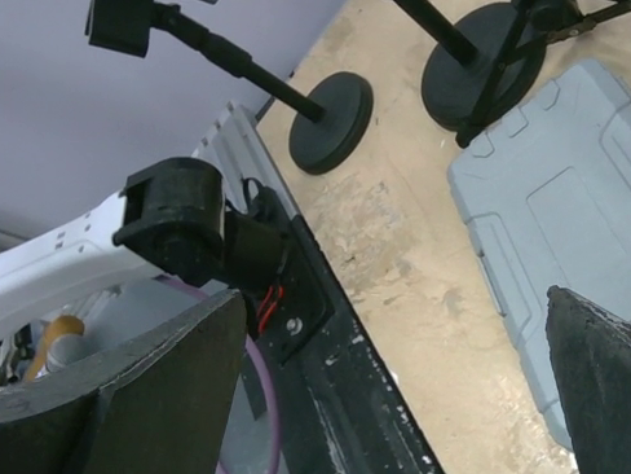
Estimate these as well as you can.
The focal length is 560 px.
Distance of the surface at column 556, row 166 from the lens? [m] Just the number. 0.294
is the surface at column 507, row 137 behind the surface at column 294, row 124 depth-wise No
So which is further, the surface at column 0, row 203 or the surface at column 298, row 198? surface at column 0, row 203
